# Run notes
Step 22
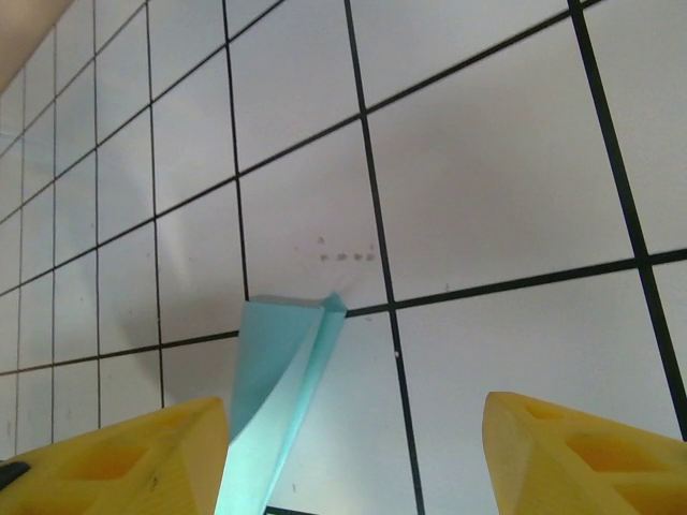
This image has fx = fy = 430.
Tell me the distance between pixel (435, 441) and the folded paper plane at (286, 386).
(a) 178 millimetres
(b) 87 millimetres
b
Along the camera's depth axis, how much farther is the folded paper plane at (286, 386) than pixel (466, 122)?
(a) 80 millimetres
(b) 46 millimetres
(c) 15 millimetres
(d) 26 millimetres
b
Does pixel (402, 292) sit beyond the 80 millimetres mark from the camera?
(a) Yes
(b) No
a
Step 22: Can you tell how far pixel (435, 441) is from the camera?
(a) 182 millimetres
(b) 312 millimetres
a
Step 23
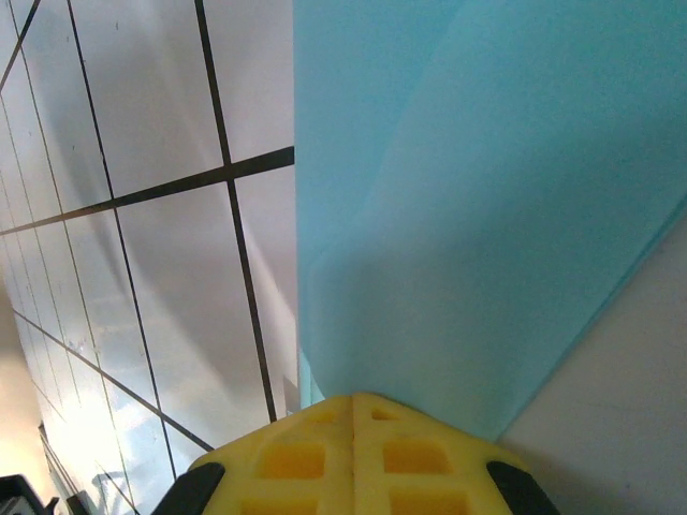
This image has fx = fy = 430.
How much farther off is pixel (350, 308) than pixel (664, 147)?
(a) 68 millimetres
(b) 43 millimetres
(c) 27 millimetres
b
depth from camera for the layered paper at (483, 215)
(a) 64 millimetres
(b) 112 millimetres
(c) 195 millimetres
a
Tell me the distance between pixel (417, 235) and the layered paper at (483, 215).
13 millimetres
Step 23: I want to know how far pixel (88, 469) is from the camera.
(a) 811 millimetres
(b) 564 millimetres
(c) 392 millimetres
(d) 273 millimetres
c
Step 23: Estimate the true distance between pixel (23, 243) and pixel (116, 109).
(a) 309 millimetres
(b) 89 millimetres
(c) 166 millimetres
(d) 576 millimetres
a
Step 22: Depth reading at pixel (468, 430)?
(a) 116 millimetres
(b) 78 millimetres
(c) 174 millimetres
c
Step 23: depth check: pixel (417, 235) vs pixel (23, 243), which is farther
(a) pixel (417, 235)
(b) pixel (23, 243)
b
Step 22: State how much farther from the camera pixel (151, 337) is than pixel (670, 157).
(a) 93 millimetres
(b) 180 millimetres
b
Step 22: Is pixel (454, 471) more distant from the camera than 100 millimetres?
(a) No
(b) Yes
b
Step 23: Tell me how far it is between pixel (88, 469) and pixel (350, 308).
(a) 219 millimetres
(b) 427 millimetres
b
